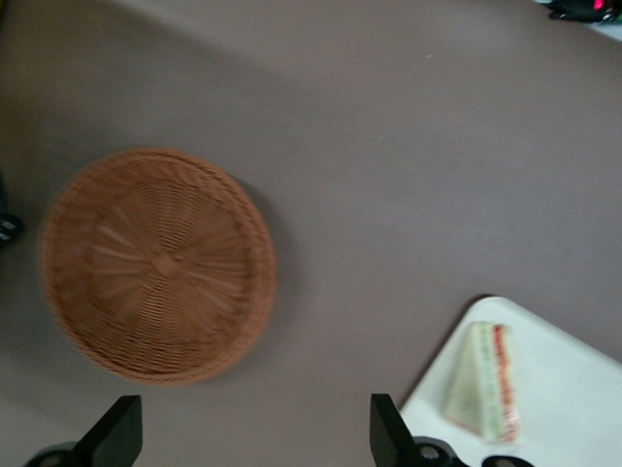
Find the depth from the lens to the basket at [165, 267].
518 mm
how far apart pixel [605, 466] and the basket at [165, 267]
645 mm
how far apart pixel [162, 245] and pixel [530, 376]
514 mm
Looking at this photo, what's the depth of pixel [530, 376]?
521 mm
